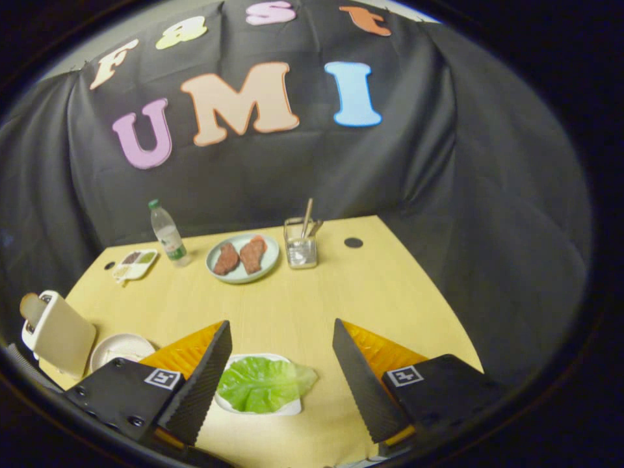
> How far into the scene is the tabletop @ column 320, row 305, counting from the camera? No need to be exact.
0.44 meters
